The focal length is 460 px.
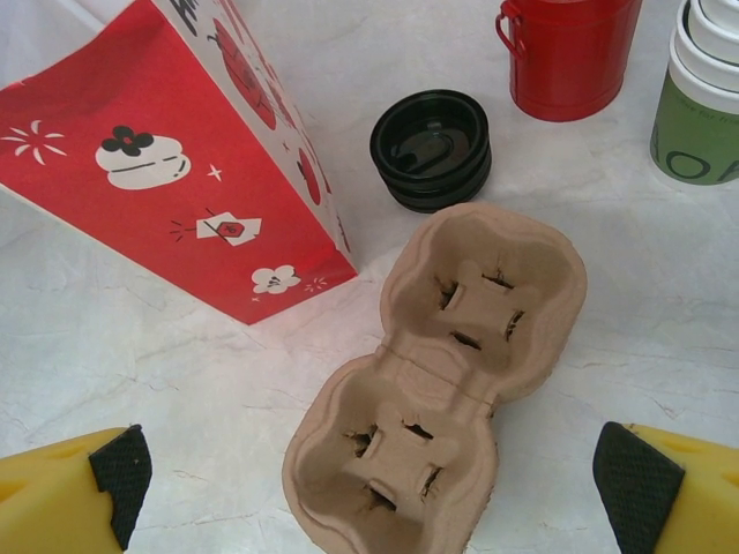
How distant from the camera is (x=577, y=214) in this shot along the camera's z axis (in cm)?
34.7

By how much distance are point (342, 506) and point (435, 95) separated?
0.976 ft

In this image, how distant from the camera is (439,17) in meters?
0.468

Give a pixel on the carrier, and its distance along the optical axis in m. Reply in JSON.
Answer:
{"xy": [450, 347], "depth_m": 0.252}

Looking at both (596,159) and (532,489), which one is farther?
(596,159)

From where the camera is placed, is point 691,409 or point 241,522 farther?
point 241,522

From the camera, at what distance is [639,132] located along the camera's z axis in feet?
1.171

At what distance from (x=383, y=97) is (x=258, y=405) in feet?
1.028

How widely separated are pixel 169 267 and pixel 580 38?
0.315m

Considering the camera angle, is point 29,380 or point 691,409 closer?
point 691,409

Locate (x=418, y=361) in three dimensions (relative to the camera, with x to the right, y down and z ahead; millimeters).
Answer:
(30, 46, 253)

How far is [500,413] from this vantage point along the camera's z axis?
0.312m

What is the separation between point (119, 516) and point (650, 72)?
46.0cm

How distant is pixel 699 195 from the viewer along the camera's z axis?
12.82 inches

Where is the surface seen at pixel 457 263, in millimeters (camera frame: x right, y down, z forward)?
(63, -10, 304)

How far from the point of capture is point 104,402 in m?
0.413

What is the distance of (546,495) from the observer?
286mm

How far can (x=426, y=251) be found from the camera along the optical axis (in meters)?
0.278
